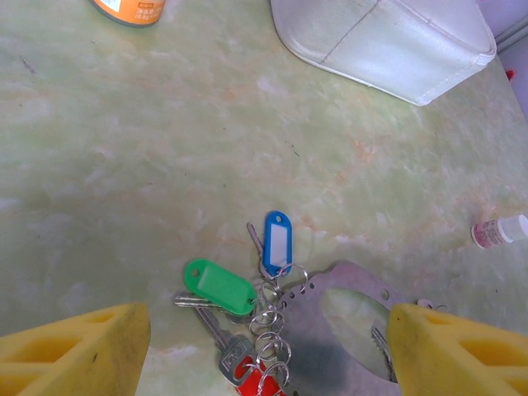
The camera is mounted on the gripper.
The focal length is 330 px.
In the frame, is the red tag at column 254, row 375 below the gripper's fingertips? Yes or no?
Yes.

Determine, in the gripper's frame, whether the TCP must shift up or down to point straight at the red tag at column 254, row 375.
In the gripper's frame, the vertical direction toward the red tag at column 254, row 375 is down.

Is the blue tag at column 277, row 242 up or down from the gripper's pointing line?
In the gripper frame, pointing straight at the blue tag at column 277, row 242 requires the gripper to move down.

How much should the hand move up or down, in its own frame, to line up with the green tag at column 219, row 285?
The gripper's vertical error to the green tag at column 219, row 285, expressed in its own frame, is 6.9 cm down.

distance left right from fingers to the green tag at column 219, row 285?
The arm's lateral step to align the jaws with the green tag at column 219, row 285 is 2.9 cm to the left.

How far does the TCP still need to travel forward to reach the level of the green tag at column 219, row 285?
Measured along the approach axis, the fingertips are short of the green tag at column 219, row 285 by 7.5 cm.

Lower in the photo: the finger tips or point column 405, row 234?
In the photo, the finger tips appear lower than point column 405, row 234.

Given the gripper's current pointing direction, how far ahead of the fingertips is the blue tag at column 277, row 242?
For the fingertips to be even with the blue tag at column 277, row 242, the arm must advance 11.7 cm.

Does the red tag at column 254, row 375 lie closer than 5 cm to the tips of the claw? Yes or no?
No.

